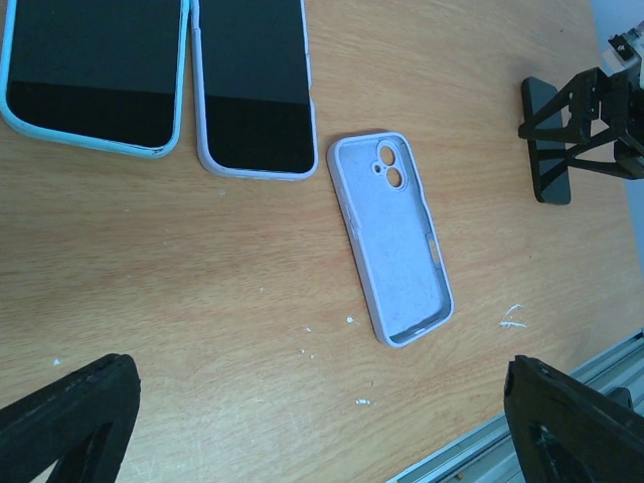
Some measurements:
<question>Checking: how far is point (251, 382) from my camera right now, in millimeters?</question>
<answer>222 millimetres</answer>
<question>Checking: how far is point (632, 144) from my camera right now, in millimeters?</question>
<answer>358 millimetres</answer>
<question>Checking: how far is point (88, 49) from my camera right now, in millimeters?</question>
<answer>187 millimetres</answer>
